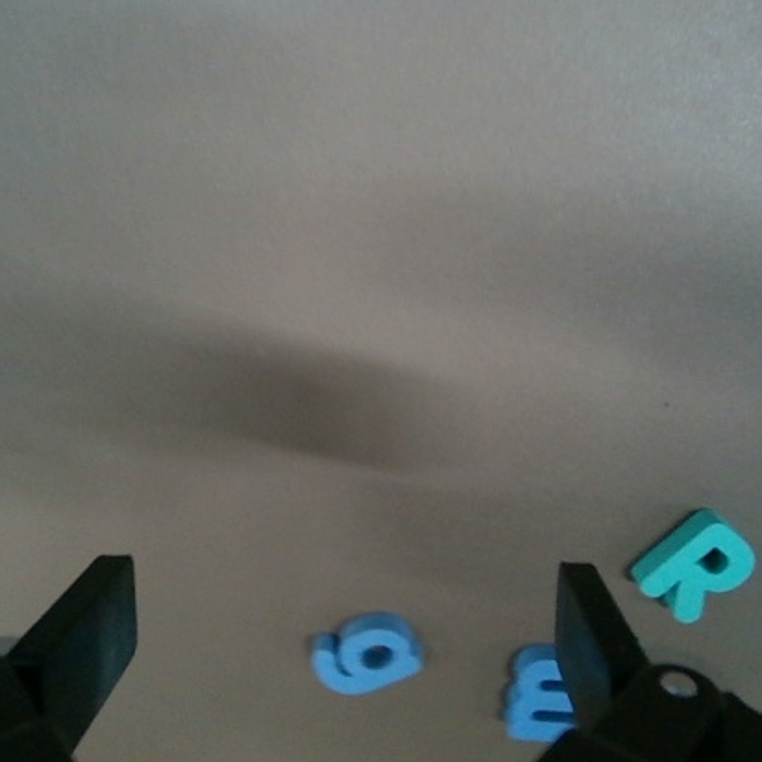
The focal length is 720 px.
the small blue letter at (x=376, y=651) width (meters):
0.04
lens-to-small blue letter at (x=376, y=651) distance (meters):
0.24
